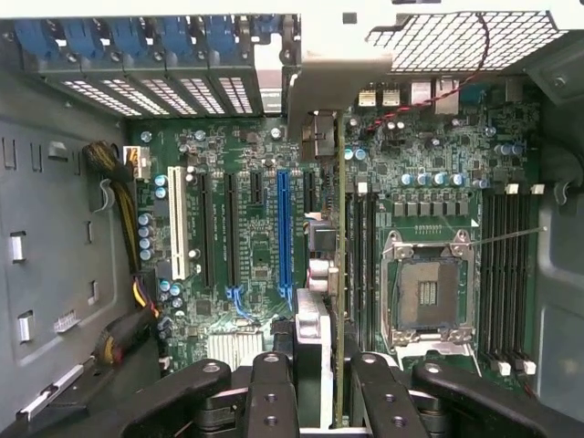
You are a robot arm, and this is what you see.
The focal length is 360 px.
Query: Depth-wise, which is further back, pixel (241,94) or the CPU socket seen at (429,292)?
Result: the CPU socket seen at (429,292)
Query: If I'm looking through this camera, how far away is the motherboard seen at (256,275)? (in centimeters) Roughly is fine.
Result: roughly 29 centimeters
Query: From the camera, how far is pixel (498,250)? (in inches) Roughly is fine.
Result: roughly 11 inches
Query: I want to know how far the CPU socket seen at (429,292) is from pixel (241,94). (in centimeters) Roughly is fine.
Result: roughly 21 centimeters
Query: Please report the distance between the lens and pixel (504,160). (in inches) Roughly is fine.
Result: roughly 11 inches
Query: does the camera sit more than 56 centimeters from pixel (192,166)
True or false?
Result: false
